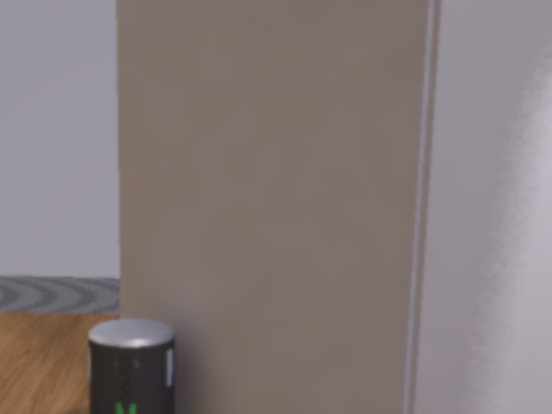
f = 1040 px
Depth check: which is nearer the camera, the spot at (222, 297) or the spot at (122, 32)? the spot at (222, 297)
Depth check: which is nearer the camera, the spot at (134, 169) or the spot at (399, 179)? the spot at (399, 179)
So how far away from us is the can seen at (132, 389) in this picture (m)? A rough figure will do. roughly 0.85 meters
